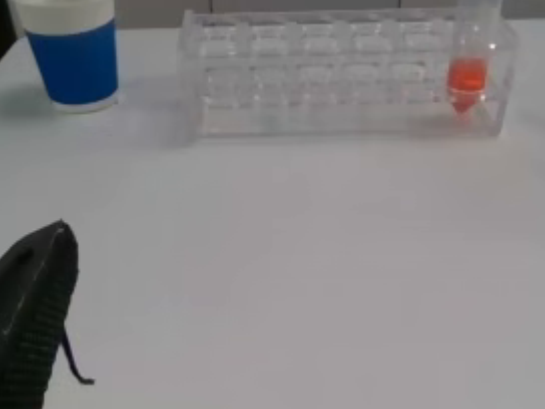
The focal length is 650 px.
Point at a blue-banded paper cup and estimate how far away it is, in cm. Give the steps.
Pixel: (65, 9)
Edge pixels: (33, 49), (113, 19)
Apparent span = √((113 - 33)² + (49 - 19)²) = 85 px
Actual span ≈ 6.7 cm
Depth = focal length · actual span / apparent span = 650 · 6.7 / 85 = 51.2 cm
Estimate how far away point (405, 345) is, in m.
0.331
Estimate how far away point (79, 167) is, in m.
0.471
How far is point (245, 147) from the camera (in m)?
0.487
